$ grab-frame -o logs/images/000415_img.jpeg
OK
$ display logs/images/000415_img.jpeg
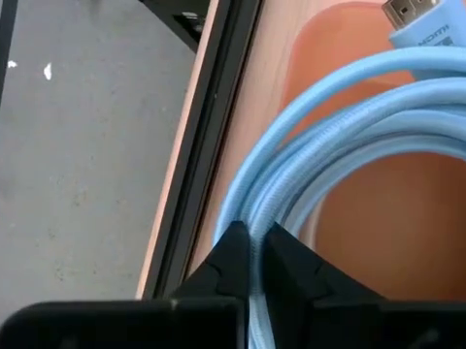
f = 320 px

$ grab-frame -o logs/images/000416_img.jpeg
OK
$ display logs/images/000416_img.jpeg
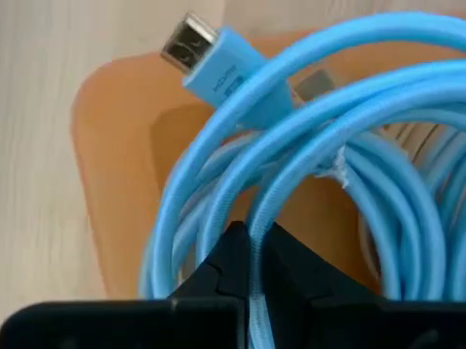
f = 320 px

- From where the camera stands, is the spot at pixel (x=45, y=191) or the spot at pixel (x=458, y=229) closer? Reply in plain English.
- The spot at pixel (x=458, y=229) is closer.
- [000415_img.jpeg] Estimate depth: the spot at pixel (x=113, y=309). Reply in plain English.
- About 3.5 cm.
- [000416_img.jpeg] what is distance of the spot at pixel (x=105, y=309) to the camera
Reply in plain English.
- About 3.5 cm from the camera.
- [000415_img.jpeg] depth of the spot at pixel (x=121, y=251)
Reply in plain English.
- Maybe 109.3 cm.
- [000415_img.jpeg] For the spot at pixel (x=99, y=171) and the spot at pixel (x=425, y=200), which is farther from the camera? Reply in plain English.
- That would be the spot at pixel (x=99, y=171).
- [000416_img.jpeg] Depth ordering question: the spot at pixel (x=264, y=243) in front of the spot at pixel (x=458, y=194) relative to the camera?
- Yes
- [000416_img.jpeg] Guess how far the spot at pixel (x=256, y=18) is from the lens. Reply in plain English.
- I'd say 14.9 cm.
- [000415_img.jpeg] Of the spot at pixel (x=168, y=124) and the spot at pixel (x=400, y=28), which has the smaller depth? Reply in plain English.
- The spot at pixel (x=400, y=28) is closer.
